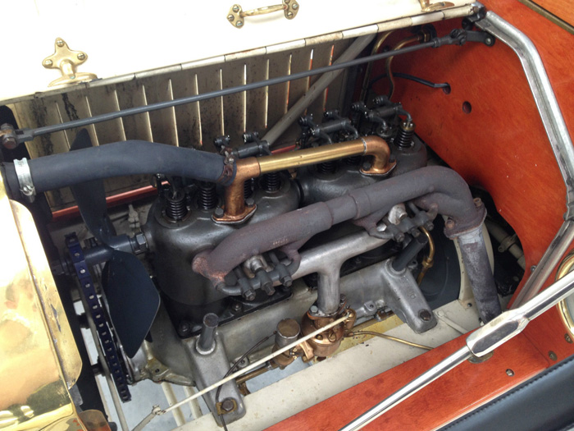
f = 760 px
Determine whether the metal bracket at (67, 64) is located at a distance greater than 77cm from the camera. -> yes
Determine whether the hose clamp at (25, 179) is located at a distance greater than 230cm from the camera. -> no
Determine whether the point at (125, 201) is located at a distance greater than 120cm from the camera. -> yes
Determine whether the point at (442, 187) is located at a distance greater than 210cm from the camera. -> no
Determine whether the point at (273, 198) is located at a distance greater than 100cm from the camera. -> yes
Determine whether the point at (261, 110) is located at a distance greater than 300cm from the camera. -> no
